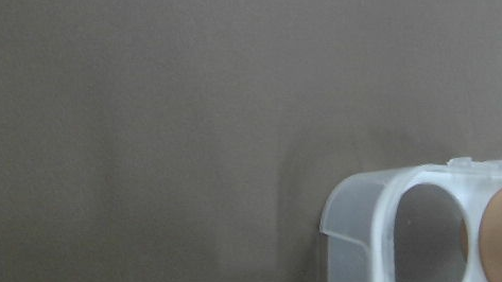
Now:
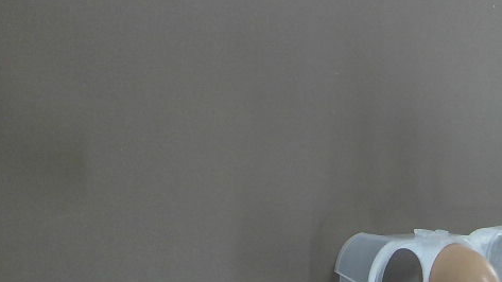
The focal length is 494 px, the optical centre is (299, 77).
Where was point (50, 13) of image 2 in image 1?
out of view
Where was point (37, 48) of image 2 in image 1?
out of view
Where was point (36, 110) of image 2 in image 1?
out of view
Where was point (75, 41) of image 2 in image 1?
out of view
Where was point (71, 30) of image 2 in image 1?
out of view
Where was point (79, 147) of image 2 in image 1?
out of view
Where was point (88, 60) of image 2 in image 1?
out of view
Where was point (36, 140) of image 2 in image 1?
out of view
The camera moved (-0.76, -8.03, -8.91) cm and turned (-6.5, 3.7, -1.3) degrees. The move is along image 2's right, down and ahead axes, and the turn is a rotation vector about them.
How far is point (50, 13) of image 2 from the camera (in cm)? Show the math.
In image 1: out of view, so can't triangulate
Depth by eye ≈ 21.2 cm
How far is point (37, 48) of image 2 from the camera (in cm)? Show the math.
In image 1: out of view, so can't triangulate
Depth by eye ≈ 20.8 cm
